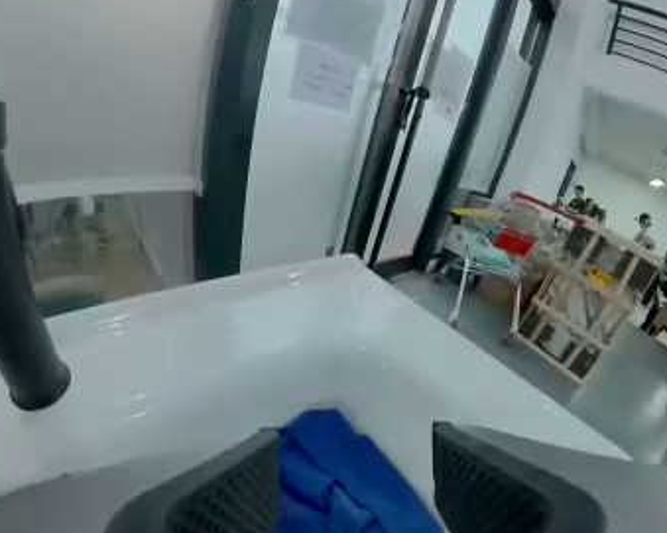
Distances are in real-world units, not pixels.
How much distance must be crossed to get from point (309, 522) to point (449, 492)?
18.0cm

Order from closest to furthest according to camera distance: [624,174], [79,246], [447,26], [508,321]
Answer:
[79,246] → [447,26] → [508,321] → [624,174]

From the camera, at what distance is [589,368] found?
145.5cm

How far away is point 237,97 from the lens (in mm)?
857

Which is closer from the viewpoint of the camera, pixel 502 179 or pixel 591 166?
pixel 502 179

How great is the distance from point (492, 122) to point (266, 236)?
202.3 centimetres

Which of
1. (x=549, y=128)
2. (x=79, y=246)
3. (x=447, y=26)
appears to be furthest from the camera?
(x=549, y=128)

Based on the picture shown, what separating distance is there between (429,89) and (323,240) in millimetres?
951

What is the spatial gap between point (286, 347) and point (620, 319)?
207.8 centimetres

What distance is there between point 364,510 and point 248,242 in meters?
1.119

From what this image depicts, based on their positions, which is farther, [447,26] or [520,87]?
[520,87]

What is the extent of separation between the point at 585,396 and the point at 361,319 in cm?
211.3

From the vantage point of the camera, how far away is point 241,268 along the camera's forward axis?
1.237 m

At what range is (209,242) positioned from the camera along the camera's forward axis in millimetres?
1057

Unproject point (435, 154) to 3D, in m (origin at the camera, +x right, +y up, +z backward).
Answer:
(0.639, 0.721, -1.769)

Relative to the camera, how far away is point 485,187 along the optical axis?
2573 mm

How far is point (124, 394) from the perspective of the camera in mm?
171

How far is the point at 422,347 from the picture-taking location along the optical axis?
280 millimetres

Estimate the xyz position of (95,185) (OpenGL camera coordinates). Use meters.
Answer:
(-0.702, 0.245, -0.748)

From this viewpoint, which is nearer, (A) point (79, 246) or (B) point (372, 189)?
(A) point (79, 246)

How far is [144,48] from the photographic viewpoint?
0.653 m

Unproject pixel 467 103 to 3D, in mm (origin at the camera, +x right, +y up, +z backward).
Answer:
(862, 1094, -1725)

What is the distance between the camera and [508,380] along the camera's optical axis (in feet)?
0.840
